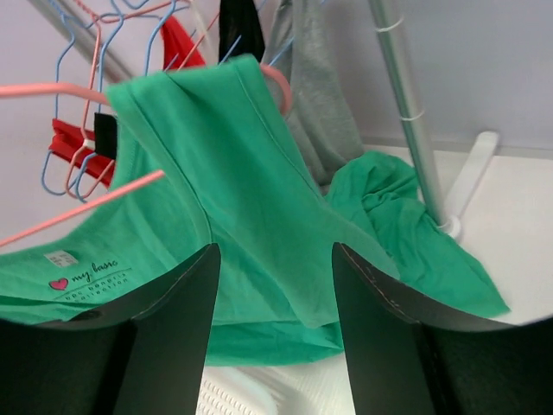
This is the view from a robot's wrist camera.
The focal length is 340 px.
Query: Can you confirm the green fabric at <238, 190> lies to the right of the end effector?
Result: no
Query: how far in front of the tool tip is the green fabric at <238, 190>, along the approach
Reply in plain English.
Result: 4.2 cm along the approach axis.
